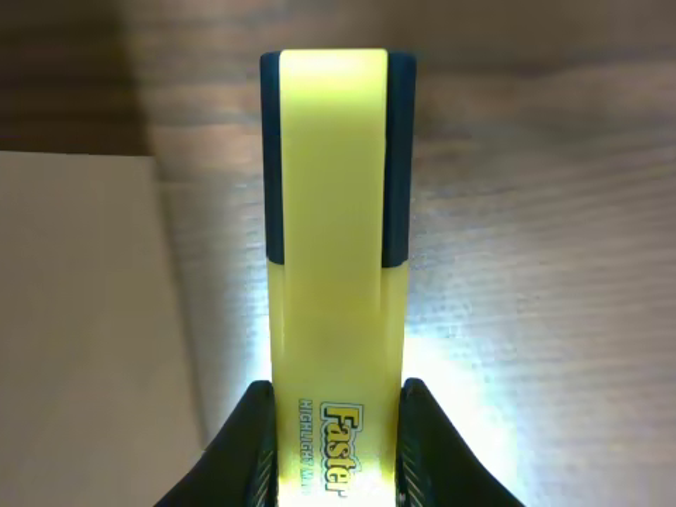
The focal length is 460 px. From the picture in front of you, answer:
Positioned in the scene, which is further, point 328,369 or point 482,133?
point 482,133

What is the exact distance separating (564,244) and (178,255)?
136 mm

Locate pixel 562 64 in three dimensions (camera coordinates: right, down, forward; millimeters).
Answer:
(69, -59, 141)

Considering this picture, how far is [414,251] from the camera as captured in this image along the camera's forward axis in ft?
0.520

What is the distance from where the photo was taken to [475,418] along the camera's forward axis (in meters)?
0.168

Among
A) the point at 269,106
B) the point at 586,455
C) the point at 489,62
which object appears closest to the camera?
the point at 269,106

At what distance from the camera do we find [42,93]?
164 millimetres

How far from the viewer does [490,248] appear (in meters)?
0.155

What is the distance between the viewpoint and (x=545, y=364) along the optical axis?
0.161 m

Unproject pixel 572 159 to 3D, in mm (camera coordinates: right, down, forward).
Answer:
(75, -30, 146)

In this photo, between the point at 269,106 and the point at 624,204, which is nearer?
the point at 269,106

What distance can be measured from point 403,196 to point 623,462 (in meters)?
0.156

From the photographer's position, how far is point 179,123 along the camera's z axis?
0.524 ft

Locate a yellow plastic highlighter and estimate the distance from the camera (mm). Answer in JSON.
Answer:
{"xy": [333, 211], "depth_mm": 71}

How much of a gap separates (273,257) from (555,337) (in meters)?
0.123

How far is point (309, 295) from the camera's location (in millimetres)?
74

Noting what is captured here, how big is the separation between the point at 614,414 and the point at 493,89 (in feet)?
0.395

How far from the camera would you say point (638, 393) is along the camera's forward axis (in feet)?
0.521
